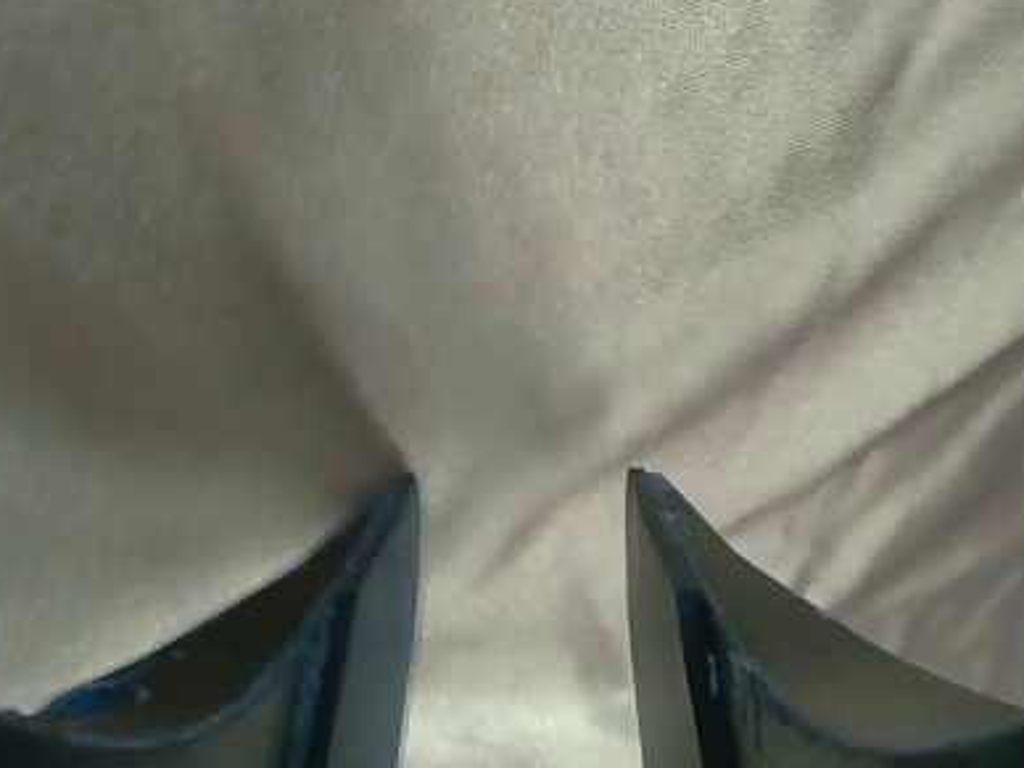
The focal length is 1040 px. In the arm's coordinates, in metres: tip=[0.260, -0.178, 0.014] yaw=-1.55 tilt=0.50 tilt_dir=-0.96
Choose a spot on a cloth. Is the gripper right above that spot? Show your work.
Cloth: at (207, 130)
Spot straight below the gripper: (494, 464)
Error right in the image ≈ -0.033 m
Error up in the image ≈ 0.060 m
Image right, in the arm's axes = (cos(yaw), sin(yaw)) = (cos(-1.55), sin(-1.55)) = (0.021, -1.000)
Image up, in the arm's axes = (-sin(yaw), cos(yaw)) = (1.000, 0.021)
Move = error right * image right + error up * image up = -0.033 * (0.021, -1.000) + 0.060 * (1.000, 0.021) = (0.059, 0.034) m
New position = tip + move = (0.260, -0.178) + (0.059, 0.034) = (0.319, -0.144) m
Length of the move = sqrt(0.059^2 + 0.034^2) = 0.068 m
Lined up (within 0.02 m)? 0.068 >= 0.02, so no
